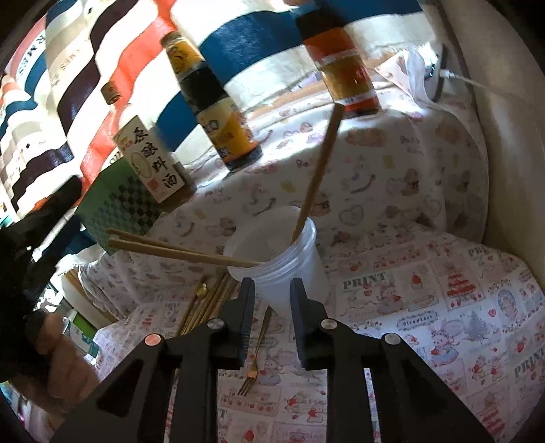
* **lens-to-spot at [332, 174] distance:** 236 mm
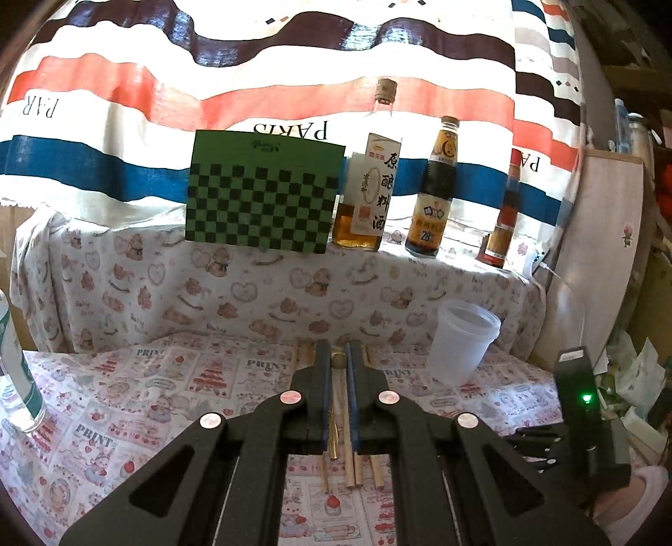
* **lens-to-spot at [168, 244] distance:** 284 mm
